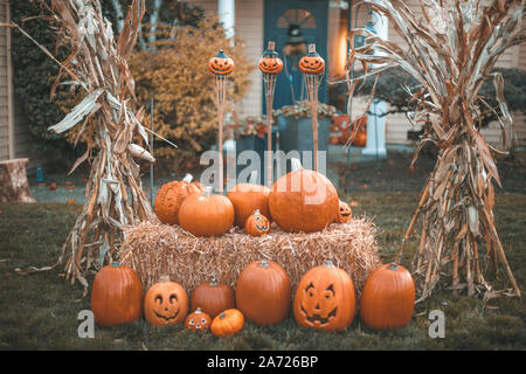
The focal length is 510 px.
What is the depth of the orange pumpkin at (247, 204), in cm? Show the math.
Opposite edges: (243, 183), (243, 227)
Actual size ≈ 29.4 cm
Size in the image = 227 - 183 = 44 px
Distance = focal length · actual size / size in the image = 510 · 29.4 / 44 = 340.8 cm
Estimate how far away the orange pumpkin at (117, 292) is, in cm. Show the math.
Opposite edges: (112, 264), (112, 325)
Actual size ≈ 35.5 cm
Size in the image = 325 - 264 = 61 px
Distance = focal length · actual size / size in the image = 510 · 35.5 / 61 = 296.8 cm
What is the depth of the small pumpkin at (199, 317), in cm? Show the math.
Opposite edges: (185, 320), (211, 320)
Actual size ≈ 15.0 cm
Size in the image = 211 - 185 = 26 px
Distance = focal length · actual size / size in the image = 510 · 15.0 / 26 = 294.2 cm
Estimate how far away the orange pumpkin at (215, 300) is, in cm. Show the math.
Opposite edges: (190, 298), (234, 298)
Actual size ≈ 25.8 cm
Size in the image = 234 - 190 = 44 px
Distance = focal length · actual size / size in the image = 510 · 25.8 / 44 = 299.0 cm
